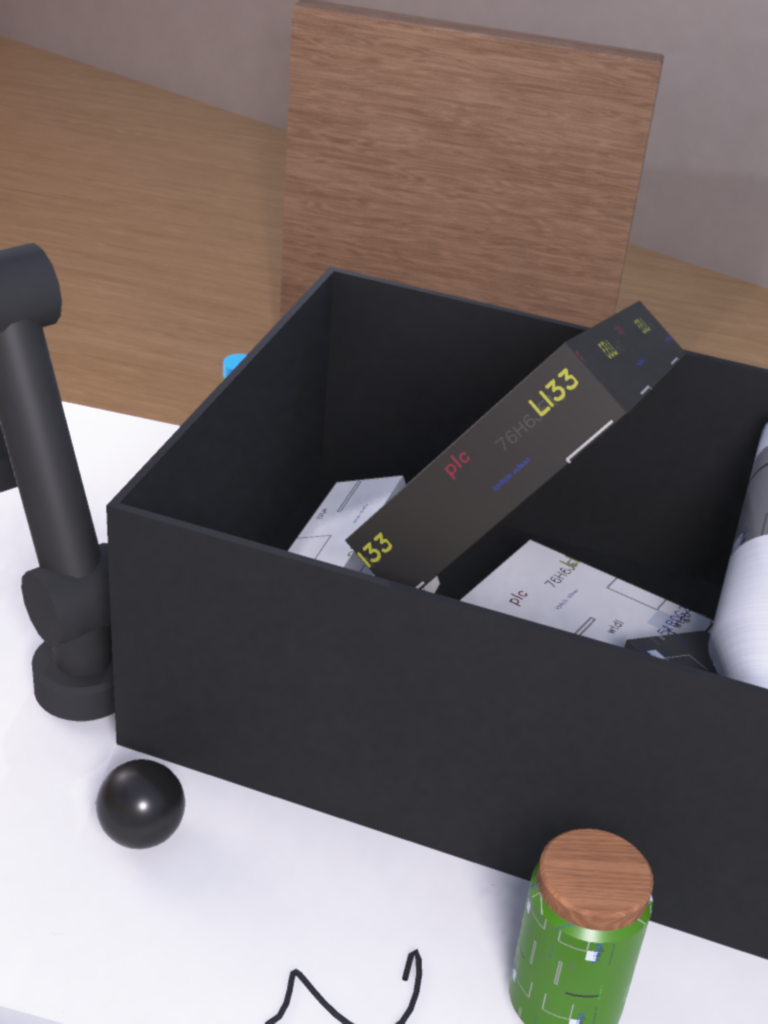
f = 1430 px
what is distance between the surface at [595, 1022] and the box at [516, 447]
Report lengths in cm.
35.6 centimeters
depth from camera for the surface at [634, 423]
Report lengths in cm.
122.6 centimeters
Quick one: depth of the ball at [140, 804]? Report lengths in cm.
95.5 centimeters
For this image, determine the depth of the jar at [581, 930]. Report lengths in cm.
82.8 centimeters
In the actual world, the jar at [581, 930] is how far from the ball at [140, 804]? Report lengths in cm.
30.8 centimeters
Please tell me the depth of the surface at [492, 811] as seen from the camera. Report lengths in cm.
97.1 centimeters
